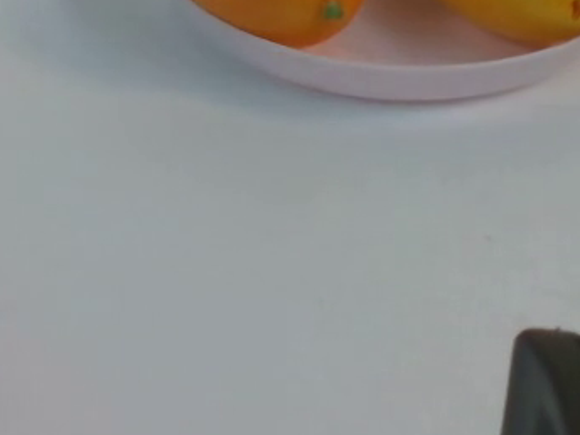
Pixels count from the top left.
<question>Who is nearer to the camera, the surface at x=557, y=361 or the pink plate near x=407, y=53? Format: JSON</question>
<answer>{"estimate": "surface at x=557, y=361"}</answer>
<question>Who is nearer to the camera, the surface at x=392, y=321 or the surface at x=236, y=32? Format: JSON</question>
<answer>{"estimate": "surface at x=392, y=321"}</answer>
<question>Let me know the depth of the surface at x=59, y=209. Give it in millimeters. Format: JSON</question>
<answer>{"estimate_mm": 307}</answer>
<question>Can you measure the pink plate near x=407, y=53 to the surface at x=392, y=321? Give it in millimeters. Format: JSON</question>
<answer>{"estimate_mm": 126}</answer>
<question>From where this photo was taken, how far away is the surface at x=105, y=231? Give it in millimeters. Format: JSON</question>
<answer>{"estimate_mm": 302}</answer>
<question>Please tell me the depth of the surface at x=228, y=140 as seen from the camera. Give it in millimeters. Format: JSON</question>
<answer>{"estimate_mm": 335}</answer>
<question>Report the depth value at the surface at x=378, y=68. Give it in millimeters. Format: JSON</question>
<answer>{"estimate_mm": 334}</answer>
